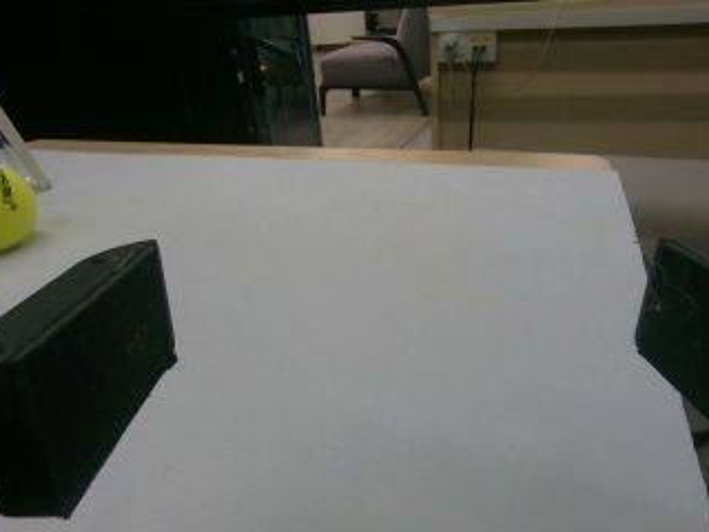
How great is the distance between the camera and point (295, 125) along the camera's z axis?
195.6cm

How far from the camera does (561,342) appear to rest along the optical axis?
0.694 ft

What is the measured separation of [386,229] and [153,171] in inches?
10.95

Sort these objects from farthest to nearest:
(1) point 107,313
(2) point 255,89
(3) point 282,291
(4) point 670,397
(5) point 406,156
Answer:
(2) point 255,89
(5) point 406,156
(3) point 282,291
(4) point 670,397
(1) point 107,313

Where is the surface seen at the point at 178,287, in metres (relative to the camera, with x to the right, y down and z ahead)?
(-0.103, 0.012, 0.287)

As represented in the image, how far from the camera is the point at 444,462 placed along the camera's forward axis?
0.167 meters

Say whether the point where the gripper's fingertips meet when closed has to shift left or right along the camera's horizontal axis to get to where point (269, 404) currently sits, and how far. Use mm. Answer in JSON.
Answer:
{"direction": "left", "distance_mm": 47}

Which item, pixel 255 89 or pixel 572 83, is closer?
pixel 572 83

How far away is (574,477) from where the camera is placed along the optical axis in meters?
0.156

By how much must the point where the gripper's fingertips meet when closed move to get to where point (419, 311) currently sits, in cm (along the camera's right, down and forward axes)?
(2.0, 1.6, 12.5)

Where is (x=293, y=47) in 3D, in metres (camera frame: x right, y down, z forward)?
(-0.236, -0.852, 1.881)

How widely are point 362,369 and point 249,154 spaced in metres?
0.419

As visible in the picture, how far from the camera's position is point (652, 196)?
1.916 m

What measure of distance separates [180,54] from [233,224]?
1.234 metres

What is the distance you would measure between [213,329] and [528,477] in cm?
15.9

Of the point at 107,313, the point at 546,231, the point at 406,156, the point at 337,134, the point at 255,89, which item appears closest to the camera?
the point at 107,313

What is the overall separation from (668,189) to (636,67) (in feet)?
3.185

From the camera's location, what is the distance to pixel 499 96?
4.462 feet

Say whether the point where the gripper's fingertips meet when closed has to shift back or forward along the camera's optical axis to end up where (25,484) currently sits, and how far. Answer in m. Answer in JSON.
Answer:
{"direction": "back", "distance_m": 0.052}

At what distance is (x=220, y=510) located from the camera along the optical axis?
0.161m

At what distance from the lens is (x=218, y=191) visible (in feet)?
1.366

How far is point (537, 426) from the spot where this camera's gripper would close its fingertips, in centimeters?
9.9

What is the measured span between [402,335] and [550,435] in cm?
7.7

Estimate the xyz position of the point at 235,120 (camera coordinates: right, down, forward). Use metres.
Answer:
(-0.378, -0.465, 1.553)

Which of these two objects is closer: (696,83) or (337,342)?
(337,342)

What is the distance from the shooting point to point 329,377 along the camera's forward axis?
0.685 feet

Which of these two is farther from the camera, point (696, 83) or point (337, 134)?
point (337, 134)
